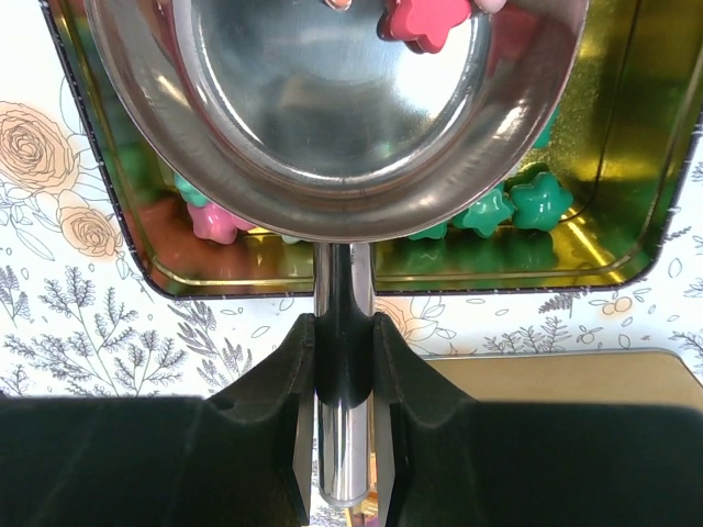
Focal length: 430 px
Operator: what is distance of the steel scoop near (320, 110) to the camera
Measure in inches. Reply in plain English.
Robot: I'd estimate 4.5 inches.
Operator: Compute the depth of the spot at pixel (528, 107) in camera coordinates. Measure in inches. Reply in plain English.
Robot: Looks like 4.2 inches.
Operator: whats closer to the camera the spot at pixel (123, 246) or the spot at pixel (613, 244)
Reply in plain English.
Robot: The spot at pixel (613, 244) is nearer the lens.
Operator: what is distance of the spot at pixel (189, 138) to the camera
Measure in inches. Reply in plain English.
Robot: 4.2 inches from the camera.
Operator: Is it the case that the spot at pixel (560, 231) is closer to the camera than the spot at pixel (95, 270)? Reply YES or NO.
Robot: YES.
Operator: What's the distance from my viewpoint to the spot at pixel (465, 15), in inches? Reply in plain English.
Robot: It's roughly 4.4 inches from the lens.
